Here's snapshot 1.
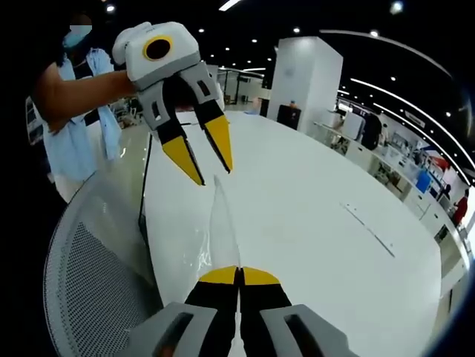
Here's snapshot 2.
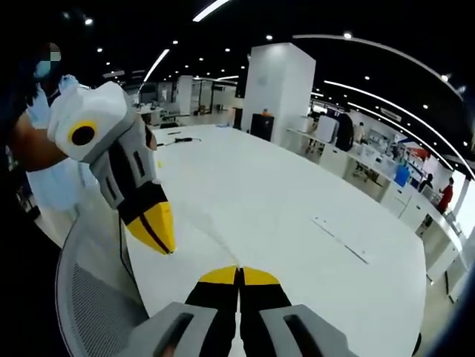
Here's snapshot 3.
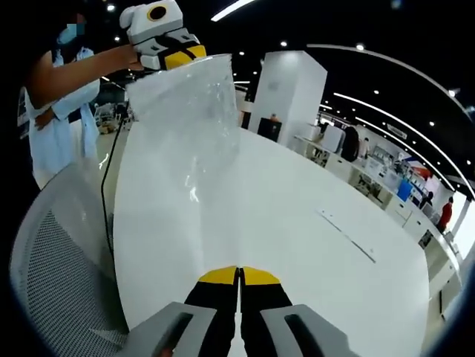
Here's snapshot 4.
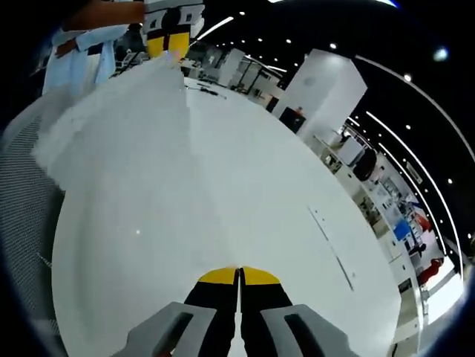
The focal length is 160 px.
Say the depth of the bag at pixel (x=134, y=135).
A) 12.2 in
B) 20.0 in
A
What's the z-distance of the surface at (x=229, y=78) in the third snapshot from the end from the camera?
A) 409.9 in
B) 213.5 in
B
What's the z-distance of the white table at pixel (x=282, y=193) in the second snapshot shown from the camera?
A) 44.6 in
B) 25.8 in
B
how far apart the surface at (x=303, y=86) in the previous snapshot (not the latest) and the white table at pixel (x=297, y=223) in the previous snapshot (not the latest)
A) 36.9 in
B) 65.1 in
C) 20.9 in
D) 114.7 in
D
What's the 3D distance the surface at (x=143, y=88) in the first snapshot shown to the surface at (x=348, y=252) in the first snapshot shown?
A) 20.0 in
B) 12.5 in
A
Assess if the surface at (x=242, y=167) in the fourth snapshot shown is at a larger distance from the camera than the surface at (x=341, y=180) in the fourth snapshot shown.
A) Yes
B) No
B
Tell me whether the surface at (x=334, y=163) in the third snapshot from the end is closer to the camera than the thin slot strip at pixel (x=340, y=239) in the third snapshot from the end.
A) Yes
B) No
B
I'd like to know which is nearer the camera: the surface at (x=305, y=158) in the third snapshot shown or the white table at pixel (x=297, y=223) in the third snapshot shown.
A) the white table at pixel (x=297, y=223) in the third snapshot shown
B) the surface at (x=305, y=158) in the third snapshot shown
A
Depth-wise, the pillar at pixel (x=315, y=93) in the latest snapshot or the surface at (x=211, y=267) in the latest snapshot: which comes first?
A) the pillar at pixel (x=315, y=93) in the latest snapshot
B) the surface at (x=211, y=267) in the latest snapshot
B
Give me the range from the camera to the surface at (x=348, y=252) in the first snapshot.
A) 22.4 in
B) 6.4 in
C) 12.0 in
C
